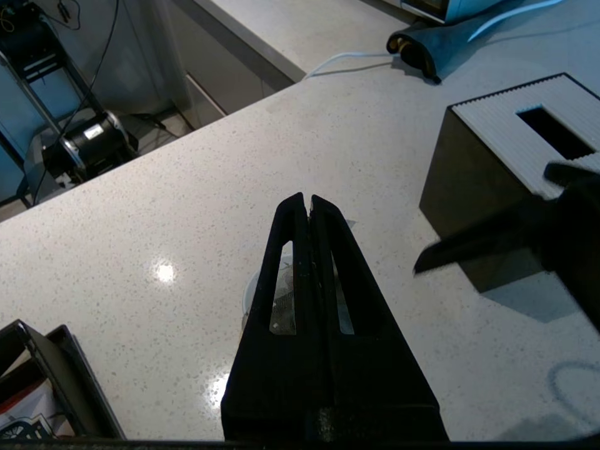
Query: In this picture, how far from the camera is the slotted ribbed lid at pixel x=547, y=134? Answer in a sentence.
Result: In this image, the depth of the slotted ribbed lid at pixel x=547, y=134 is roughly 38.6 cm.
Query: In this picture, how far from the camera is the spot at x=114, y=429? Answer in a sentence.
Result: In this image, the depth of the spot at x=114, y=429 is roughly 36.5 cm.
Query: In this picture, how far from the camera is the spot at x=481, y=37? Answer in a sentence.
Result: In this image, the depth of the spot at x=481, y=37 is roughly 73.3 cm.
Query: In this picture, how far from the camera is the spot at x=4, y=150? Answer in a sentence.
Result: In this image, the depth of the spot at x=4, y=150 is roughly 148.4 cm.
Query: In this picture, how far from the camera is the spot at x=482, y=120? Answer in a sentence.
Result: In this image, the depth of the spot at x=482, y=120 is roughly 37.8 cm.
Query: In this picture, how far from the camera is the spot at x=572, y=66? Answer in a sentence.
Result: In this image, the depth of the spot at x=572, y=66 is roughly 69.9 cm.
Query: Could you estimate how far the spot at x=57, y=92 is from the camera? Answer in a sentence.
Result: The spot at x=57, y=92 appears at a camera distance of 134.8 cm.
